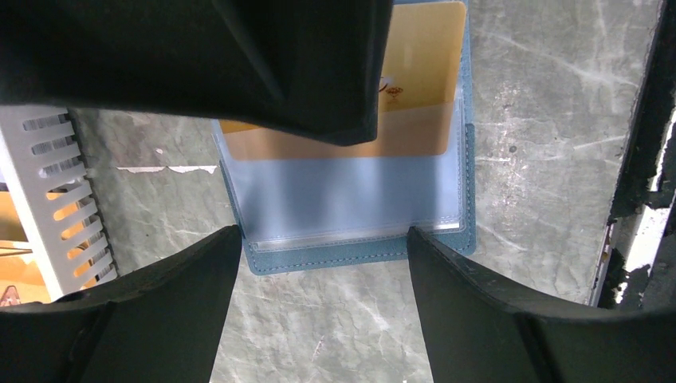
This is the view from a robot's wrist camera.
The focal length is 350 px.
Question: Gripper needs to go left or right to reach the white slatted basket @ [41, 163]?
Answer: Left

